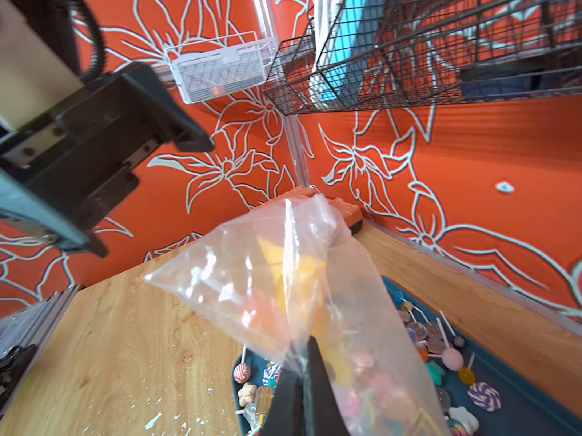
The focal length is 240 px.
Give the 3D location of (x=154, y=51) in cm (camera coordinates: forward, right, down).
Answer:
(64.7, -35.4, -40.5)

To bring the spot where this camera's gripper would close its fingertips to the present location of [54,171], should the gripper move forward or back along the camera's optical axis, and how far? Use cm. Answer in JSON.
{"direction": "forward", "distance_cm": 6.6}

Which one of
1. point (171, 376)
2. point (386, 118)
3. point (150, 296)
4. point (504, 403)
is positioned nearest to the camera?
point (504, 403)

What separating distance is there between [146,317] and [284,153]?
59.7 cm

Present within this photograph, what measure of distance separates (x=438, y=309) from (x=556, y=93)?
0.930 ft

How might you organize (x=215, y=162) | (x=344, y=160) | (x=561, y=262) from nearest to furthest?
(x=561, y=262) → (x=344, y=160) → (x=215, y=162)

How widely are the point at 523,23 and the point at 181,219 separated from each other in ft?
2.719

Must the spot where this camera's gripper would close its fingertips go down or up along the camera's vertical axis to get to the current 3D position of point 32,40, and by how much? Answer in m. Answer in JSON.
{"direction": "up", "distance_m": 0.143}

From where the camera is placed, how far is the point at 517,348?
273mm

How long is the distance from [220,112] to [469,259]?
721 millimetres

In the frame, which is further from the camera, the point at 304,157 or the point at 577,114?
the point at 304,157

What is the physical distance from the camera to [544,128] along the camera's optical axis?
271mm

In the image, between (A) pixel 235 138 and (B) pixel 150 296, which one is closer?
(B) pixel 150 296

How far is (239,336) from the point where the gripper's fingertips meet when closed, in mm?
27

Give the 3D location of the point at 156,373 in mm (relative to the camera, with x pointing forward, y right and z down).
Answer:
(391, -205, 222)

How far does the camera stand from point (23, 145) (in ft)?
0.495

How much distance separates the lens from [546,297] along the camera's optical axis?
32.2cm

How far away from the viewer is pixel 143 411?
34.4cm

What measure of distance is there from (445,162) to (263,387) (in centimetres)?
41.0

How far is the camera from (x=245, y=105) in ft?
2.521

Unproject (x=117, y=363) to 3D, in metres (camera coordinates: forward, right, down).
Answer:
(0.432, -0.290, 0.228)

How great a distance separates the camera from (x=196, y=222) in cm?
80.9

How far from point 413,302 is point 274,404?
35.3 centimetres

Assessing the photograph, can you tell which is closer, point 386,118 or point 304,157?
point 386,118

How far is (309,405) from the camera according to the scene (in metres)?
0.065

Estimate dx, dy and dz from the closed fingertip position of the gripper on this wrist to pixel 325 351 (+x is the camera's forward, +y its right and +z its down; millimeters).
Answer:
(2, 8, 1)

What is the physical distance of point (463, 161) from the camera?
37.0 centimetres
